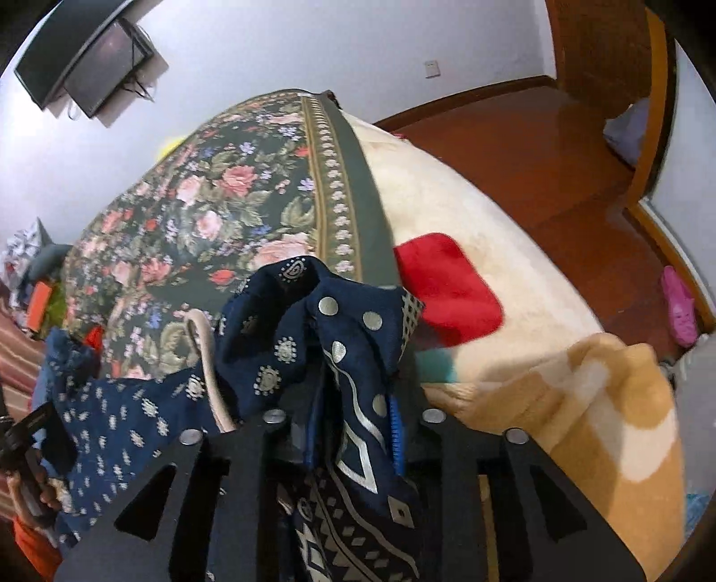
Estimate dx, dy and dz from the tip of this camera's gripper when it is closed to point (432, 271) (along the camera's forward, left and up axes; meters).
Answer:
(0.073, -0.061, 0.055)

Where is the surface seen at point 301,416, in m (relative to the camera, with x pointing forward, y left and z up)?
(0.079, 0.015, -0.037)

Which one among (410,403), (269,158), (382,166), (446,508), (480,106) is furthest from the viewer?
(480,106)

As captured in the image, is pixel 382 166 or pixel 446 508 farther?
pixel 382 166

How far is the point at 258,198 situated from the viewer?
30.6 cm

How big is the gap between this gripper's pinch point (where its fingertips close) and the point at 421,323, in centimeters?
7.2

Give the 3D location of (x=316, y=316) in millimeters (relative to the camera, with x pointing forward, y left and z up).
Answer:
(104, 13, -8)

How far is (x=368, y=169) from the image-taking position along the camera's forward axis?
0.912 feet

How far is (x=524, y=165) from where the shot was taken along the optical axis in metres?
0.827

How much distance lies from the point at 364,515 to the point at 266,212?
30.0 centimetres

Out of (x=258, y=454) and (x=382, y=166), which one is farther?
(x=382, y=166)

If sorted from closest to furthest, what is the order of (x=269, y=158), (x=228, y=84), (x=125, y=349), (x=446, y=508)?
(x=446, y=508), (x=125, y=349), (x=269, y=158), (x=228, y=84)

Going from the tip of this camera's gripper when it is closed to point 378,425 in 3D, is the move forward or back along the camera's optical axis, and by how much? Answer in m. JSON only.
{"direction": "back", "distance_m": 0.046}

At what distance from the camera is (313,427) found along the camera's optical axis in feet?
0.246

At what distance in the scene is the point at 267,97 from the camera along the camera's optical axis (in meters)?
0.462

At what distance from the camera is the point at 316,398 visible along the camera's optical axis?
0.087 metres

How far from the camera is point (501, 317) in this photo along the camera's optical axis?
0.563ft

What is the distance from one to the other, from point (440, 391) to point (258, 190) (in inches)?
11.79

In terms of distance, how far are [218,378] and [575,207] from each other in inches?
41.45

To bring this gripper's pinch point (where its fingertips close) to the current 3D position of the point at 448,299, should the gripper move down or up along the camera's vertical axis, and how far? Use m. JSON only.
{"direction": "up", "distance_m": 0.034}

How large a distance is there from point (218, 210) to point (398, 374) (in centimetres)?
30.9

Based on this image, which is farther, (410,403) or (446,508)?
(410,403)

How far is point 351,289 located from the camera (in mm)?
107

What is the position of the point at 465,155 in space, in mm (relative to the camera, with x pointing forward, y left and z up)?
(950, -471, 571)

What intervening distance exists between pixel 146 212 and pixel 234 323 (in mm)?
508

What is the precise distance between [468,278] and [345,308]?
0.130m

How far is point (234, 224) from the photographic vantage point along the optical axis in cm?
30.2
